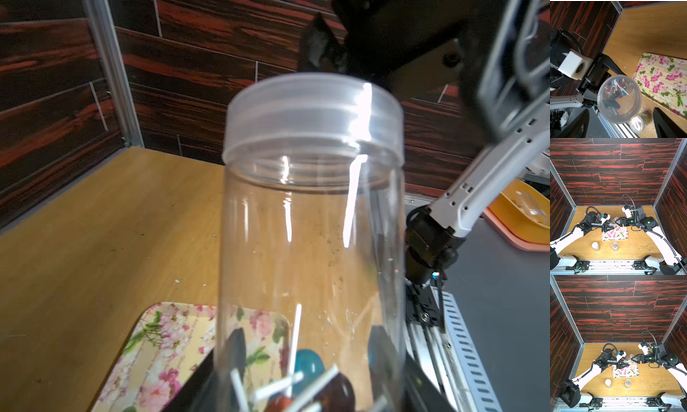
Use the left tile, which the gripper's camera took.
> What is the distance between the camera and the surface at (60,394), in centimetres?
29.2
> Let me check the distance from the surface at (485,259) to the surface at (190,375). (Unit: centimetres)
69.9
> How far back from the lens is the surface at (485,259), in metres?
0.510
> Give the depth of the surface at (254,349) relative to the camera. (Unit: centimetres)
6.2
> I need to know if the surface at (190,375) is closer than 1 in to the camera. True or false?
false
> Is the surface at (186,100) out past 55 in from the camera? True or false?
false
